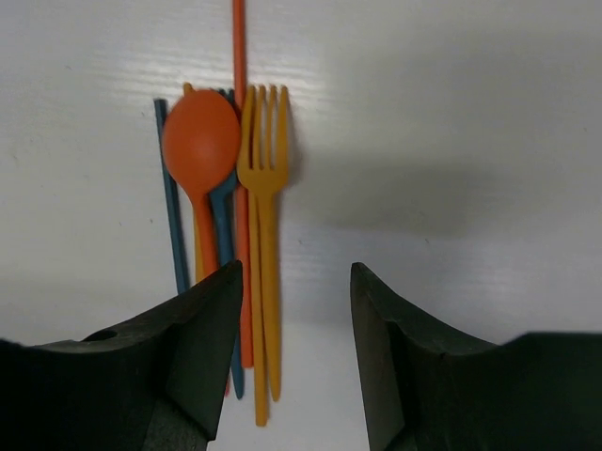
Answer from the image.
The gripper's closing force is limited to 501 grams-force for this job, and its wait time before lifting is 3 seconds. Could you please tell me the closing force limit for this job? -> The closing force limit is 501 grams-force.
How far does the point at (157, 112) lie from the point of view of this shot in centimeters? Leave out the unit. -> 17.2
camera-to-point at (309, 381) minus camera-to-point at (304, 50) in centimeters? Leave out the unit. -> 5.7
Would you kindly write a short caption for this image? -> Colourful utensils lie close together on a pale surface beneath a robot gripper.
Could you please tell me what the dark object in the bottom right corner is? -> A gripper finger
Which one is less deep in the scene, the point at (74, 229) or the fork located at (263, 160)? -> fork located at (263, 160)
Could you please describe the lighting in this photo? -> The lighting is dim, with a soft shadow across the pale surface.
